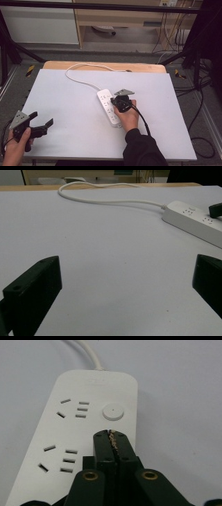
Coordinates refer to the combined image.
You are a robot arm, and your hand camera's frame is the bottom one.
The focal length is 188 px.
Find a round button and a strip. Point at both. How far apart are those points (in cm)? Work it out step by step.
Round button: at (113, 411), depth ≈ 13.2 cm
Strip: at (82, 430), depth ≈ 12.6 cm
Difference in the image plane ≈ 2.6 cm
Depth difference = 13.2 − 12.6 = 0.6 cm
Total distance = √(difference in the image plane² + depth difference²) = √(2.6² + 0.6²) = 2.7 cm
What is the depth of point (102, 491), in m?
0.063
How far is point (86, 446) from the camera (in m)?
0.113
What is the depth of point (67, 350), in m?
0.249
